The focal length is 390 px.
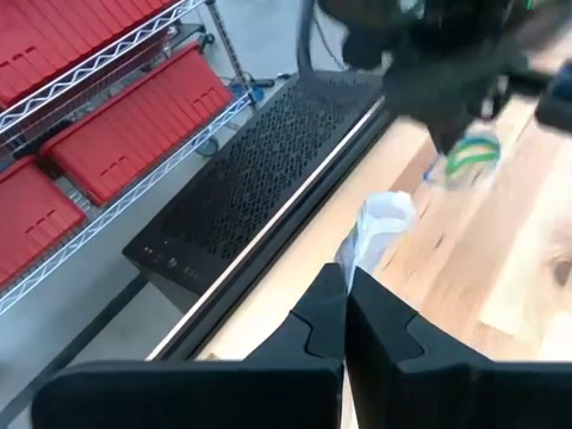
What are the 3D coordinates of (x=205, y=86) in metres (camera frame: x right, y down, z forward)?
(-0.254, -0.407, 1.245)

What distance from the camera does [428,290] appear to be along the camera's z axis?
31.5 centimetres

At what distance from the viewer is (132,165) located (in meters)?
1.147

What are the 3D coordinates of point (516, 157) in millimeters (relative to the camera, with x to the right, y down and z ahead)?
(235, -58, 379)

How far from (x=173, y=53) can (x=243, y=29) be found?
1.814m

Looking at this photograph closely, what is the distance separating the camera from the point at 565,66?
233 millimetres

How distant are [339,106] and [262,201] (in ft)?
0.921

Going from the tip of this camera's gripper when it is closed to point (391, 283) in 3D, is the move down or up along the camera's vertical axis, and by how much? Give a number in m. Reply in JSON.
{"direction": "down", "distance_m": 0.039}

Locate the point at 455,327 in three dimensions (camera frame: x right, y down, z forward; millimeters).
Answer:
(131, 87, 289)

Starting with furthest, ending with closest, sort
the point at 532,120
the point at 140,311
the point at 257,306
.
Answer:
1. the point at 140,311
2. the point at 532,120
3. the point at 257,306

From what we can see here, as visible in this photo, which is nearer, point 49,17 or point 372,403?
point 372,403

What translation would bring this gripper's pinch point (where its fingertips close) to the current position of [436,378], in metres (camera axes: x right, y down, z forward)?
(0.002, 0.000, -0.063)

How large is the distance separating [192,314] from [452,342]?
1.036 feet

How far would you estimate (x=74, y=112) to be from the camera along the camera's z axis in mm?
1078

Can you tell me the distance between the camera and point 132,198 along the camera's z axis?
1135mm

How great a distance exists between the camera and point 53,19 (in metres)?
0.906

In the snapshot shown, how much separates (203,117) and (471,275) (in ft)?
3.556

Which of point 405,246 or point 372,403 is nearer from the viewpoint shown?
point 372,403

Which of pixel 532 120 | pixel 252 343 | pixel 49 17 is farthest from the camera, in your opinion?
pixel 49 17

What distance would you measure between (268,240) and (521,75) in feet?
0.816

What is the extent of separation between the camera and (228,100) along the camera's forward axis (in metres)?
1.283

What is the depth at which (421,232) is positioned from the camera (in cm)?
35.6

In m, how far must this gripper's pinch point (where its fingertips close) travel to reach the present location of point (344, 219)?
0.289

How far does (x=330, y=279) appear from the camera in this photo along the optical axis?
0.304 feet

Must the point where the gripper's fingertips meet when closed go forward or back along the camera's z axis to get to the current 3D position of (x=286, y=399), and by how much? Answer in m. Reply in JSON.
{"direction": "back", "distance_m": 0.074}

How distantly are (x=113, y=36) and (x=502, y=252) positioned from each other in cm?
99.7

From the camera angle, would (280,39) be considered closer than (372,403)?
No
